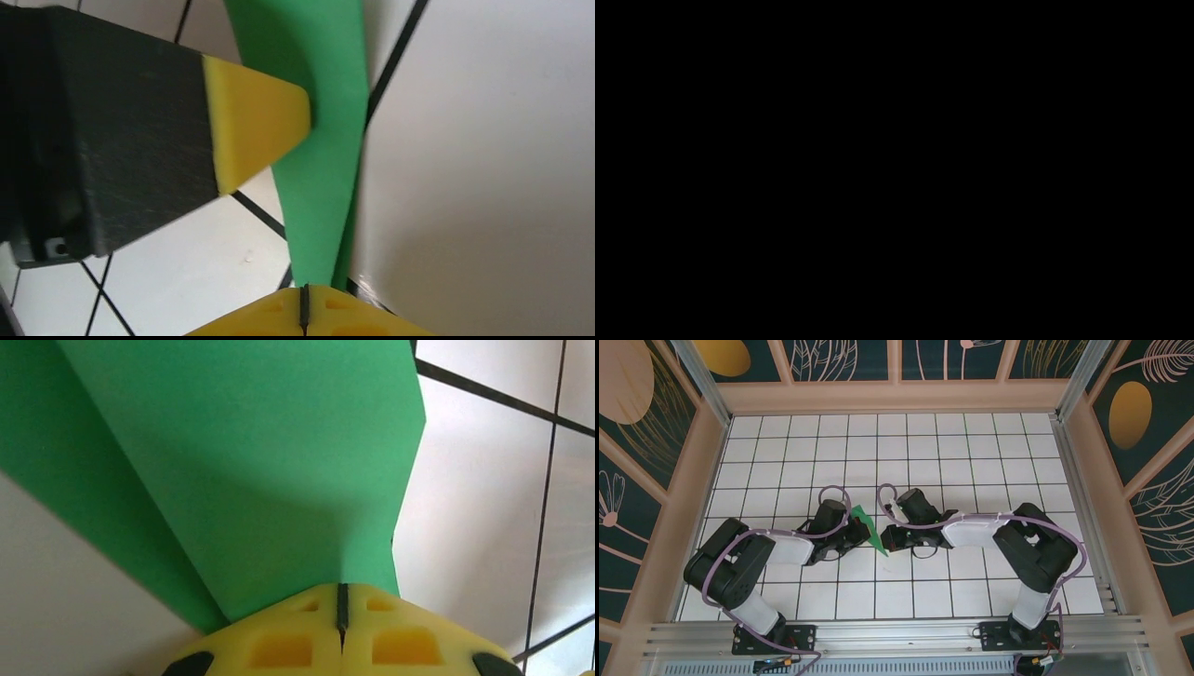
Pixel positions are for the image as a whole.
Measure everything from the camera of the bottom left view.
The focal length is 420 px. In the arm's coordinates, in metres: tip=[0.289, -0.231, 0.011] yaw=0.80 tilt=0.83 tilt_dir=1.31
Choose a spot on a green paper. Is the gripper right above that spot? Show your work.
Green paper: pixel (243, 408)
Going straight down, the gripper lands at: (330, 599)
Gap right in the picture ≈ -0.028 m
Gap up in the picture ≈ 0.044 m
Picture right, in the arm's axes = (cos(yaw), sin(yaw)) = (cos(0.80), sin(0.80)) = (0.697, 0.717)
Picture up, in the arm's axes = (-sin(yaw), cos(yaw)) = (-0.717, 0.697)
Move = gap right · picture right + gap up · picture up = -0.028 · (0.697, 0.717) + 0.044 · (-0.717, 0.697) = (-0.051, 0.011) m
Goal = tip + move = (0.289, -0.231) + (-0.051, 0.011) = (0.238, -0.220) m
Distance to move = √((-0.051)² + 0.011²) = 0.052 m
Lined up (within 0.02 m)? 0.052 ≥ 0.02, so no
